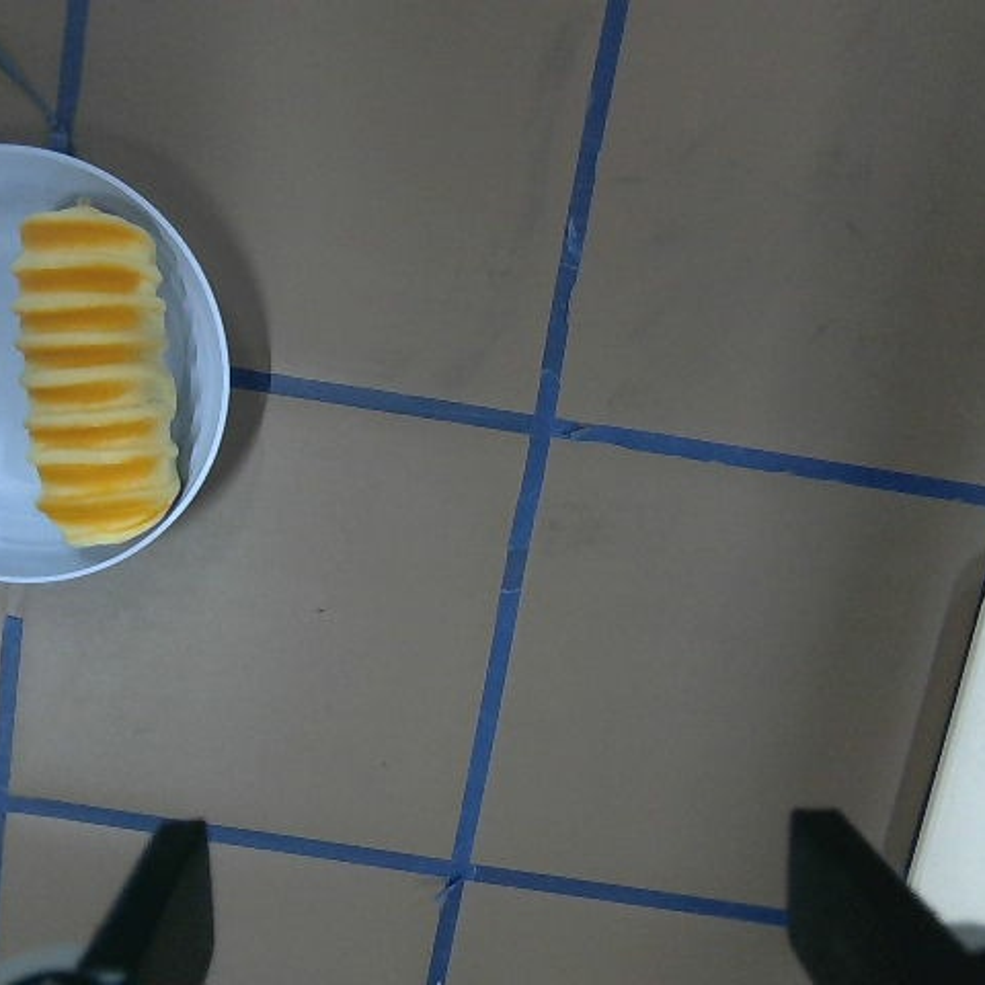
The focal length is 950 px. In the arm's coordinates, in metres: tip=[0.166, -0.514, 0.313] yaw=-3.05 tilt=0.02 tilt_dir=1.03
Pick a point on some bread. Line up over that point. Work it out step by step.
Bread: pixel (95, 374)
Going straight down, the gripper lands at: (456, 540)
Offset right in the picture ≈ -0.160 m
Offset up in the picture ≈ 0.084 m
Picture right, in the arm's axes = (cos(yaw), sin(yaw)) = (cos(-3.05), sin(-3.05)) = (-0.996, -0.091)
Picture up, in the arm's axes = (-sin(yaw), cos(yaw)) = (0.091, -0.996)
Move = offset right × picture right + offset up × picture up = -0.160 × (-0.996, -0.091) + 0.084 × (0.091, -0.996) = (0.167, -0.069) m
Goal = tip + move = (0.166, -0.514) + (0.167, -0.069) = (0.333, -0.583) m
Distance to move = √(0.167² + (-0.069)²) = 0.181 m
Lined up before the move (within 0.02 m)? 0.181 ≥ 0.02, so no
